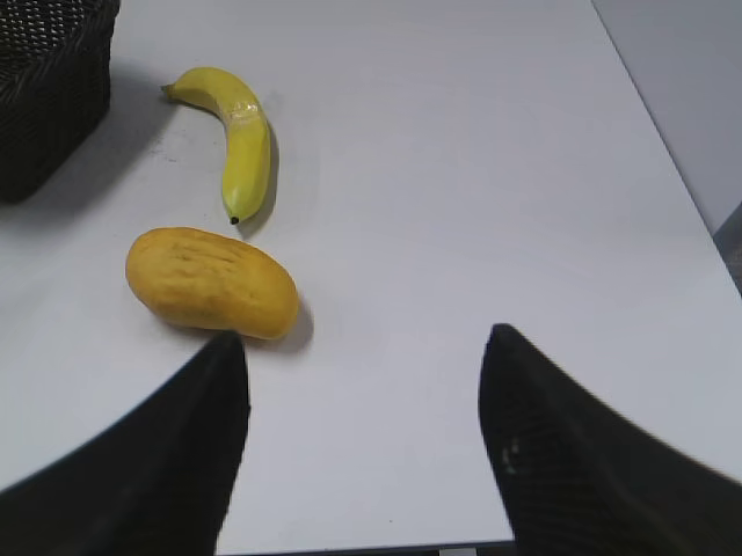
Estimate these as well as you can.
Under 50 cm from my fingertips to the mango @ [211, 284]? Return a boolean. true
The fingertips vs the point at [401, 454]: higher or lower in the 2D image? higher
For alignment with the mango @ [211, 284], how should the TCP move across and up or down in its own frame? left: 8.8 cm, down: 7.8 cm
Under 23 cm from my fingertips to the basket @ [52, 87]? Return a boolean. false
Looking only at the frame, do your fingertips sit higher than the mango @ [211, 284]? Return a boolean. false
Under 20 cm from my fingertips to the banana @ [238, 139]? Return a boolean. false
